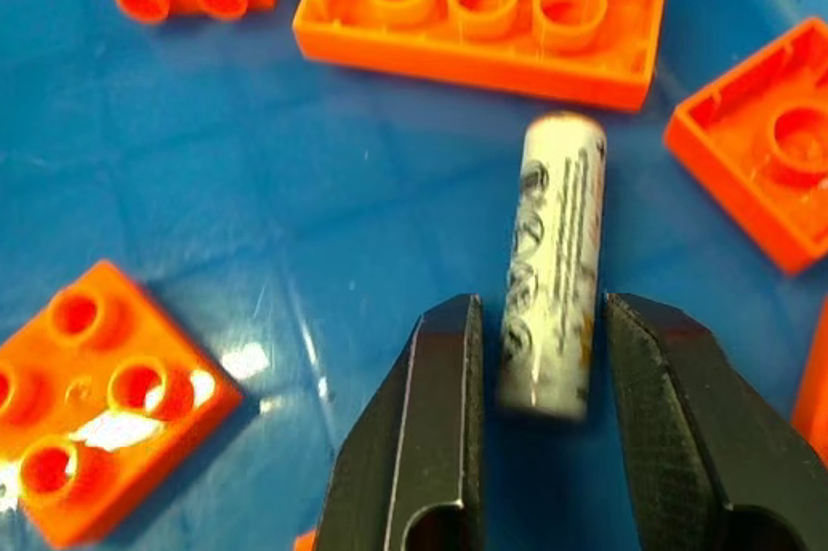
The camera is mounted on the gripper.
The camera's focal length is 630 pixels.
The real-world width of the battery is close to 0.6 in.
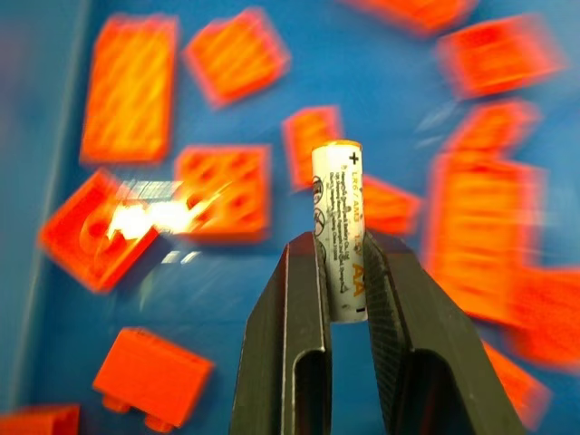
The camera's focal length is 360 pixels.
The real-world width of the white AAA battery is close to 0.5 in.
